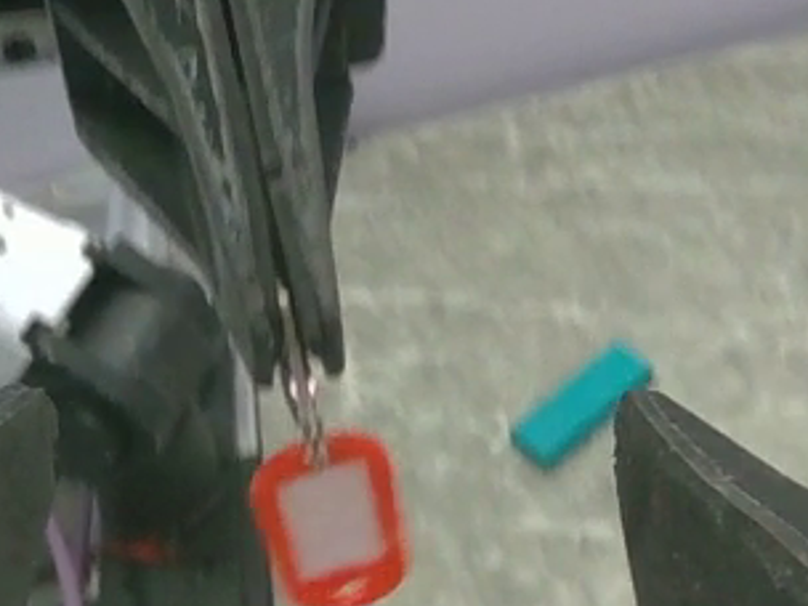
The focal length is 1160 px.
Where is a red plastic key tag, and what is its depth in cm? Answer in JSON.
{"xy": [330, 524], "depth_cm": 17.0}
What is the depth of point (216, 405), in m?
0.60
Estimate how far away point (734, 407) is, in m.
0.56
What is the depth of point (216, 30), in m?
0.16
